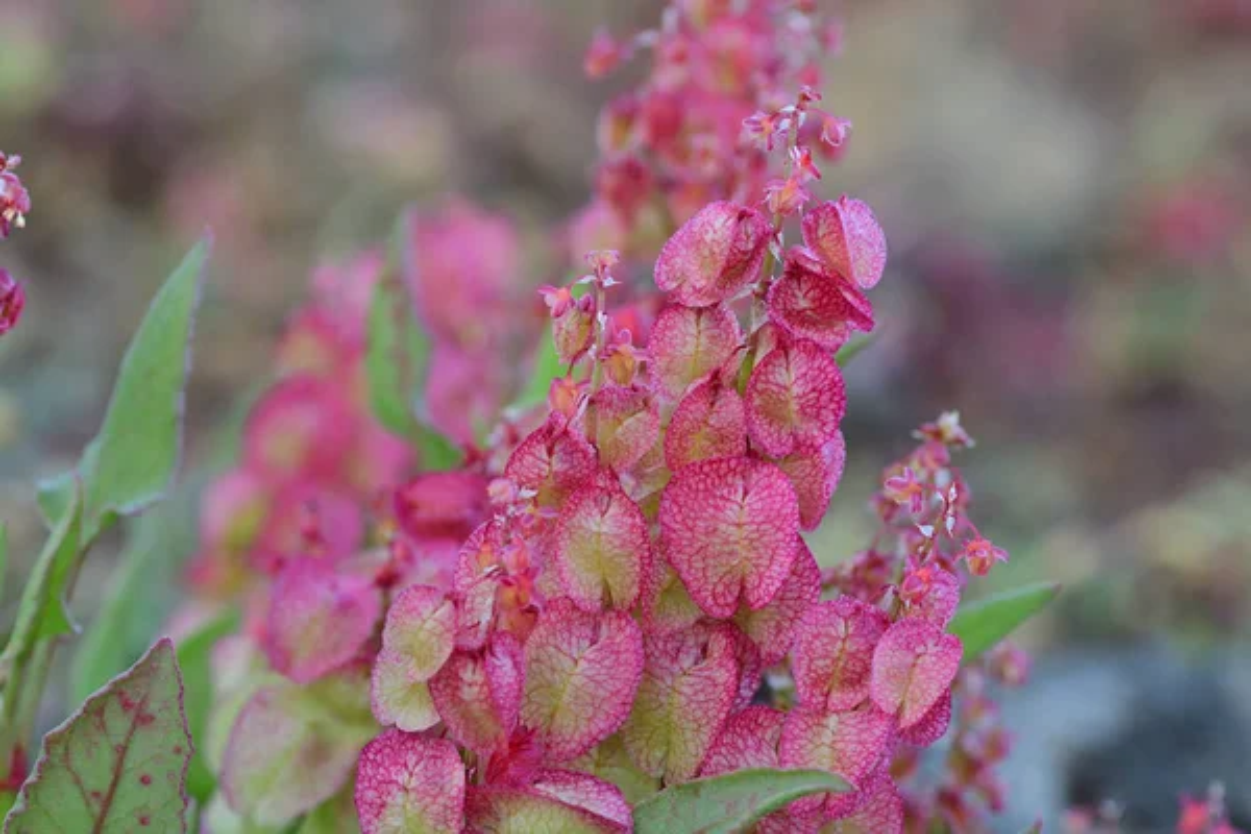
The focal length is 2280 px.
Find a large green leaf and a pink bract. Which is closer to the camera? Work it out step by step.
Large green leaf: pixel (140, 411), depth ~ 23.4 cm
Pink bract: pixel (730, 532), depth ~ 19.1 cm
Comparison: 19.1 < 23.4
Answer: pink bract
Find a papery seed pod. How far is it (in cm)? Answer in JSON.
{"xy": [578, 678], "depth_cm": 19.2}
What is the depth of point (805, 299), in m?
0.193
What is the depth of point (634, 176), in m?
0.267
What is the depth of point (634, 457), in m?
0.193
